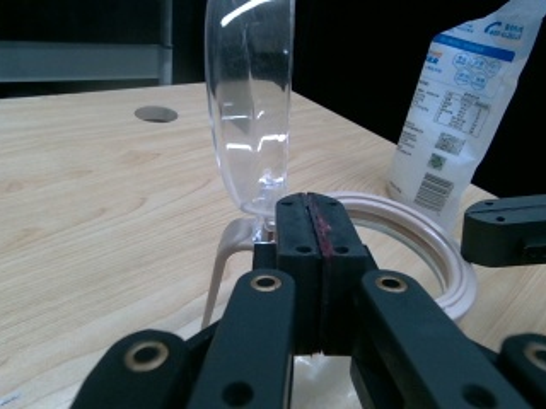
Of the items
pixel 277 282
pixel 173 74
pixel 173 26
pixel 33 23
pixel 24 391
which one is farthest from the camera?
pixel 173 74

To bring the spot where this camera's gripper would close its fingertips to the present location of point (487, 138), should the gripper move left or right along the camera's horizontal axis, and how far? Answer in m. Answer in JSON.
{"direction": "right", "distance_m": 0.162}

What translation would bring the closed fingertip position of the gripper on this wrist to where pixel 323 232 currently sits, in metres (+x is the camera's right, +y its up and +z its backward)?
(0.003, 0.001, 0.025)

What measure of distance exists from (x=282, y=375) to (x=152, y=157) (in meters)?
0.335

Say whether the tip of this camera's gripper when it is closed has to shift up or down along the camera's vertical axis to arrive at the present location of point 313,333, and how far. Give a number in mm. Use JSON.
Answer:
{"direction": "down", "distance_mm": 21}

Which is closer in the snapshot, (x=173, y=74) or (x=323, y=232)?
(x=323, y=232)

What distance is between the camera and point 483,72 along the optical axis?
0.291m

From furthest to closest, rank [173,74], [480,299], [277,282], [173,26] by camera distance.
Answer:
1. [173,74]
2. [173,26]
3. [480,299]
4. [277,282]

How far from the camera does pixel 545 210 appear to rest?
0.141 m

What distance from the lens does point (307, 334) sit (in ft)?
0.266

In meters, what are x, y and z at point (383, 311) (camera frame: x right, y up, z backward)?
(0.019, -0.018, -0.064)

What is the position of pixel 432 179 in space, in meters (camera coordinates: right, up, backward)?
(0.142, 0.022, -0.329)

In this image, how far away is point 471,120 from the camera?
0.303 metres

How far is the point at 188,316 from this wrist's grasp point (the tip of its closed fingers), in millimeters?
134

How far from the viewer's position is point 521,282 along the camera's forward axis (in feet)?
0.999

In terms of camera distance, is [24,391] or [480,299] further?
[480,299]

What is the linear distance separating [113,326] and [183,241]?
82 mm

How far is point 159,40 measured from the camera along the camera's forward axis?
1596 mm

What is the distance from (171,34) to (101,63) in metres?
0.315

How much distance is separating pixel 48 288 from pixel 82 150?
170 mm

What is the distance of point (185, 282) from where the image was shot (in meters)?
0.239

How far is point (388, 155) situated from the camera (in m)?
0.462

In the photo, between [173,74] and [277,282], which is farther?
[173,74]

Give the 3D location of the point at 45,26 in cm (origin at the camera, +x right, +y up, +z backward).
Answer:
(-86.3, 67.5, -138.5)

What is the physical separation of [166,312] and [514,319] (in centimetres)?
24.2

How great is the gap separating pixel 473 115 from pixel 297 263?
0.938 ft

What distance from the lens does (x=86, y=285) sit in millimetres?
222
